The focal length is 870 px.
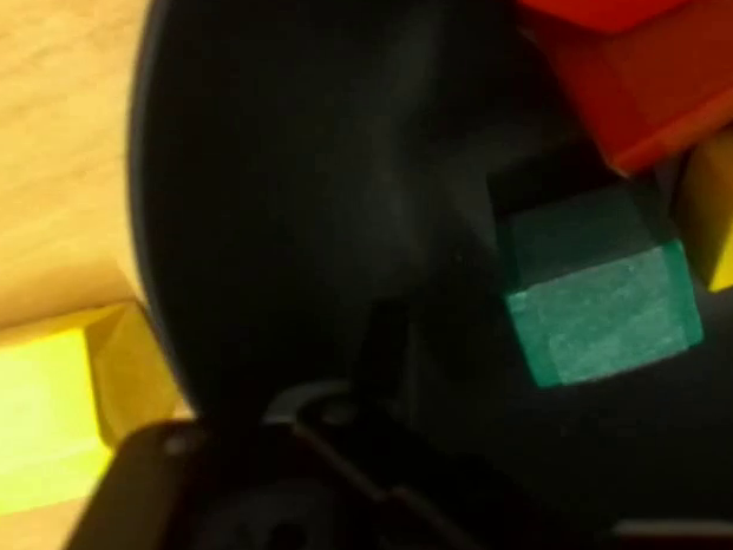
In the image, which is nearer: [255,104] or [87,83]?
[255,104]

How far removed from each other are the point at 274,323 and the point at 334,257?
0.80 inches

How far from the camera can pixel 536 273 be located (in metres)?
0.153

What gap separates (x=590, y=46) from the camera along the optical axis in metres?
0.137

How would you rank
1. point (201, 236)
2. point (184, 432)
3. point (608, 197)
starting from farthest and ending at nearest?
point (608, 197)
point (201, 236)
point (184, 432)

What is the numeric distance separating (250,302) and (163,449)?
0.044 m

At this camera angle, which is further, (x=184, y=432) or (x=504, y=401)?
(x=504, y=401)

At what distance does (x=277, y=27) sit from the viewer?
5.23 inches

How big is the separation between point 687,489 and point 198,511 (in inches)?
4.35

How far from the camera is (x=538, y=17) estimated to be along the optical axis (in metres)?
0.142

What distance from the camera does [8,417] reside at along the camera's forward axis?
183 mm

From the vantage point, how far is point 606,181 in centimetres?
17.4

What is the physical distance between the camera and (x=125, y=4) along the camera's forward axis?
172 mm

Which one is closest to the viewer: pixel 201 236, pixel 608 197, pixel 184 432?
pixel 184 432

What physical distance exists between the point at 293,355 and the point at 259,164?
1.38 inches

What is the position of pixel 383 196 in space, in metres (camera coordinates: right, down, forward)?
(0.004, -0.016, 0.174)

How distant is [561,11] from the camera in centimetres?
13.0

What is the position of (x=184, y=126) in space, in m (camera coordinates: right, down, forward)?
(-0.024, -0.020, 0.123)

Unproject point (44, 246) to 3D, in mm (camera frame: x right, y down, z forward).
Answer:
(-69, -6, 201)

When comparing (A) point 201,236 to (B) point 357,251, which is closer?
(A) point 201,236

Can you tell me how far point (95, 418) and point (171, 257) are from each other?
6.4 cm

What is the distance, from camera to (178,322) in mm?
132

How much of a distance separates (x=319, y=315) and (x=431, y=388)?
0.099 feet
